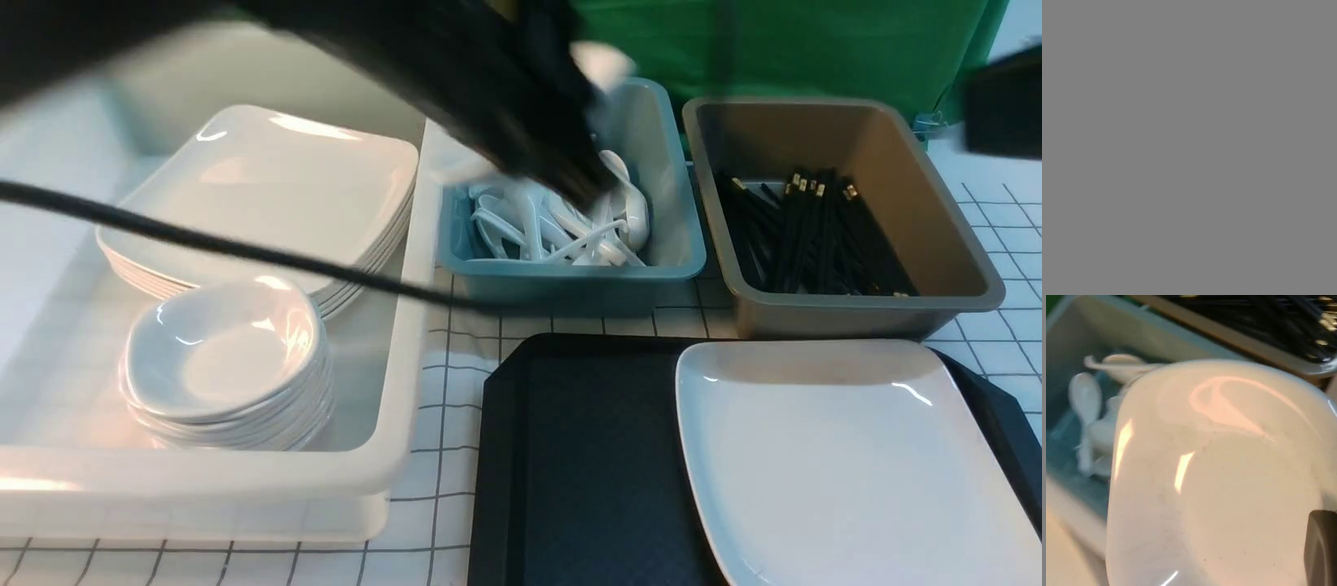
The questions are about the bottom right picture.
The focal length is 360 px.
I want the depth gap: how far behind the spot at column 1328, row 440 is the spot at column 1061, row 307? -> ~338 millimeters
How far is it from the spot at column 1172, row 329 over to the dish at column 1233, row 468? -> ~335 millimeters
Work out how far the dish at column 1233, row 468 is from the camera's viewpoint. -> ~152 millimeters
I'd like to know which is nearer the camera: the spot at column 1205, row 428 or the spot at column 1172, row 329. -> the spot at column 1205, row 428
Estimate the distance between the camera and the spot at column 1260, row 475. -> ~144 millimeters
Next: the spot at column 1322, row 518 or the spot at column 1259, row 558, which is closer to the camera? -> the spot at column 1322, row 518
